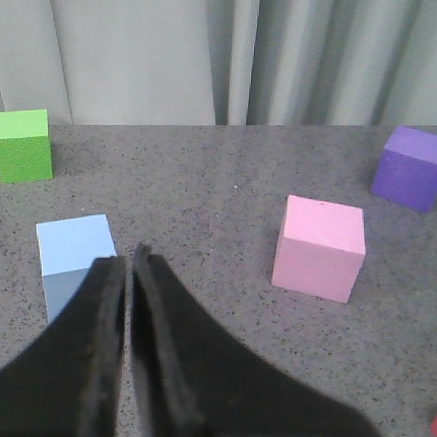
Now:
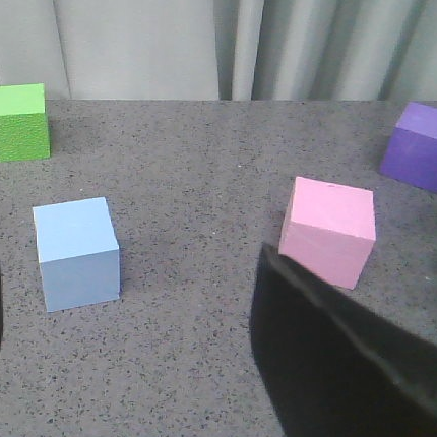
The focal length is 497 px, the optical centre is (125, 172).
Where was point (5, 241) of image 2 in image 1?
[8, 258]
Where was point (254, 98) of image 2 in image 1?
[249, 122]
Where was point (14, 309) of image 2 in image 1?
[17, 322]
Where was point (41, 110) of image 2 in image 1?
[44, 134]
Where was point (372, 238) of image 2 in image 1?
[362, 252]
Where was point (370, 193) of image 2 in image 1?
[360, 210]
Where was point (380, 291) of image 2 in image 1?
[372, 304]
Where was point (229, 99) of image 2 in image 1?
[224, 123]
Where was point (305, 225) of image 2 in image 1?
[297, 240]
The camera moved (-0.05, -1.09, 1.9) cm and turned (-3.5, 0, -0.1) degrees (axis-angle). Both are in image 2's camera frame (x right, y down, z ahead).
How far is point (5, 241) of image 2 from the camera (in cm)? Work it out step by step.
Match in image 1: (8, 258)
Lens distortion: small
Corrected for the turn = (8, 258) rotated by (3.5, 0, 0.1) degrees = (9, 227)
Disparity in y = 227 - 241 = -14 px
Pixels from centre = 227 - 172 = 55 px
Depth = (focal length * move down - pixels from centre * move ahead) / disparity = (497 * (-1.09) - 55 * 1.9) / (-14) = (-541.73 - 104.5) / (-14) = -646.23 / (-14) = 46.2 cm
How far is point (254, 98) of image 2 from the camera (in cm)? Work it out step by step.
Match in image 1: (249, 122)
Lens distortion: small
Corrected for the turn = (249, 122) rotated by (3.5, 0, 0.1) degrees = (250, 91)
Disparity in y = 91 - 98 = -7 px, too small to triangulate
Estimated depth: about 68.6 cm
